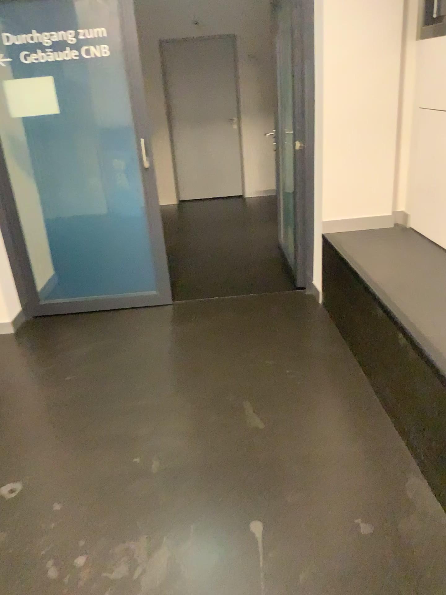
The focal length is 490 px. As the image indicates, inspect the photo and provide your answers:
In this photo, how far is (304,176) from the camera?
327 centimetres

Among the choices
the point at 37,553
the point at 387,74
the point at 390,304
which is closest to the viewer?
the point at 37,553

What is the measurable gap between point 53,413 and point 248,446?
0.98m

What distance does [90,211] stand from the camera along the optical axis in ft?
10.7

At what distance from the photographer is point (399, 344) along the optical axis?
1958mm

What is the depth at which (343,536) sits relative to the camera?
164cm

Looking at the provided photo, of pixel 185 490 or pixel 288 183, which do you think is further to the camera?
pixel 288 183

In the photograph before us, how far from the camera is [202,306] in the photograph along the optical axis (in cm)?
343

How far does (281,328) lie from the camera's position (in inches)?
119

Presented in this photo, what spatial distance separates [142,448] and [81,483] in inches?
11.0

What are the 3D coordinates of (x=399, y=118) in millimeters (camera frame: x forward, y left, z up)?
(2916, -1047, 1016)

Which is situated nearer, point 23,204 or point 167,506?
point 167,506

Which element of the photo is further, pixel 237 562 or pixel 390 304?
pixel 390 304

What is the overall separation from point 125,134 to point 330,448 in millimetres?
2186

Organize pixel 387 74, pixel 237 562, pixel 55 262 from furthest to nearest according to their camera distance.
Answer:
1. pixel 55 262
2. pixel 387 74
3. pixel 237 562

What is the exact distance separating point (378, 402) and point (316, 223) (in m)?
1.26

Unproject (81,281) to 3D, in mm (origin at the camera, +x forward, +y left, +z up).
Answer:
(3898, 1108, 77)

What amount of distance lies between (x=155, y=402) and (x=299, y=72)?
213 cm

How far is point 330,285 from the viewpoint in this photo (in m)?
3.01

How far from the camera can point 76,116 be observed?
9.89ft

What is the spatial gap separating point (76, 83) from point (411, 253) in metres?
2.17

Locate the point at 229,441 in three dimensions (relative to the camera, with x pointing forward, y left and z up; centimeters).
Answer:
(212, -3, -65)

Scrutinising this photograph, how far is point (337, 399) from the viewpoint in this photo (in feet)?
7.62
